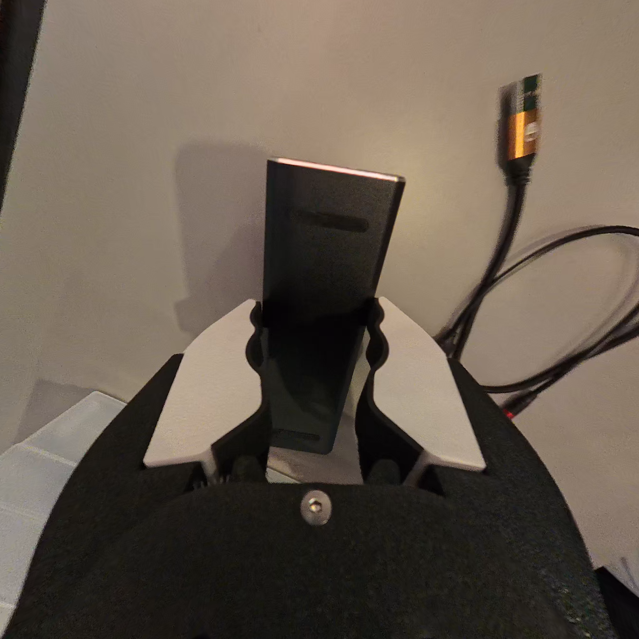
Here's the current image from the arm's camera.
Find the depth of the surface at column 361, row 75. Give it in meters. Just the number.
0.117
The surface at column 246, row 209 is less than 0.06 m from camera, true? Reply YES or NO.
NO
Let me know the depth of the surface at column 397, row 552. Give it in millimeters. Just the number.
44
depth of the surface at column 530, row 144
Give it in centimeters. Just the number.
12.1
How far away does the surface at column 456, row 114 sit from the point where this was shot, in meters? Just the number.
0.123
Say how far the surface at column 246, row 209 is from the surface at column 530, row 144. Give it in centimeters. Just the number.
13.6
